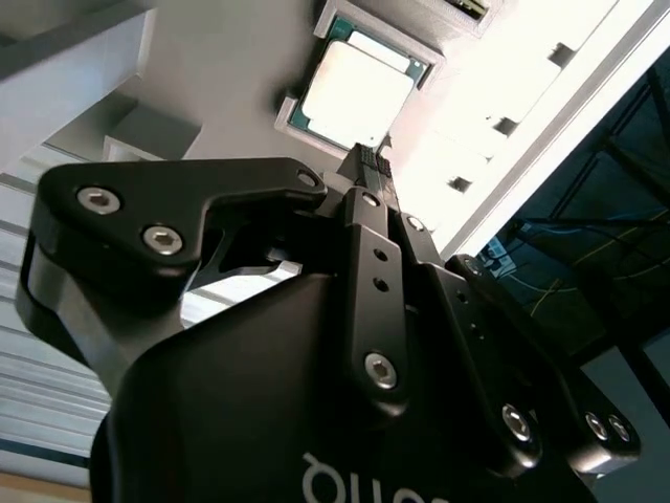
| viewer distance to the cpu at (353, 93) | 18.9 cm |
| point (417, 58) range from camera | 18.2 cm |
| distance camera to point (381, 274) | 9.4 cm |
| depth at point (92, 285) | 7.3 cm |
